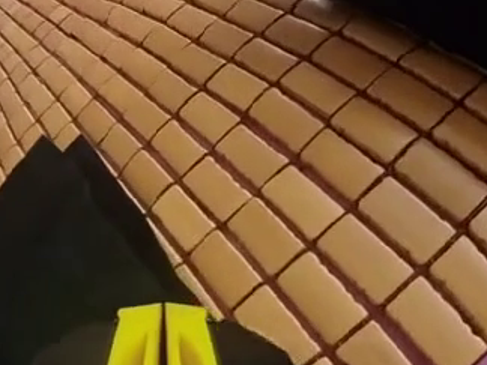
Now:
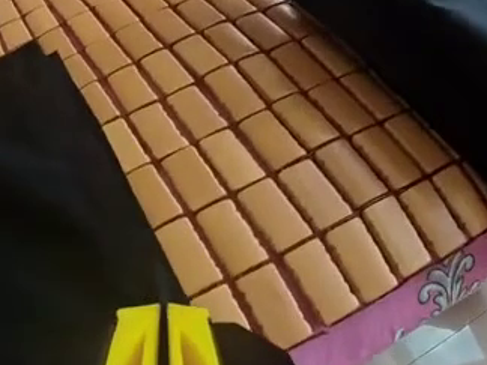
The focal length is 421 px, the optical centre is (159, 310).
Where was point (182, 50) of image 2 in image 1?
[217, 86]
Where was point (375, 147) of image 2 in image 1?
[462, 137]
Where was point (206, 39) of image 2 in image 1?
[239, 65]
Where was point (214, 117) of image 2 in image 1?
[271, 155]
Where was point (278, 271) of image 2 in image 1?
[382, 327]
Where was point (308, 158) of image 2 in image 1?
[388, 175]
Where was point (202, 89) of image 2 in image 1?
[249, 125]
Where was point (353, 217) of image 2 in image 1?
[458, 236]
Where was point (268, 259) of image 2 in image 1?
[367, 315]
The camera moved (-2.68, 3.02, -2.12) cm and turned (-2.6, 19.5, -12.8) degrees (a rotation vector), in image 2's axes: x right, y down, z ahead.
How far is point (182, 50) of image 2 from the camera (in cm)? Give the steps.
Same point in image 1: (217, 86)
Lens distortion: too large to triangulate
Estimated depth ~ 23.7 cm
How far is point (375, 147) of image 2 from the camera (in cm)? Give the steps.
Same point in image 1: (462, 137)
Lens distortion: too large to triangulate
Estimated depth ~ 19.6 cm
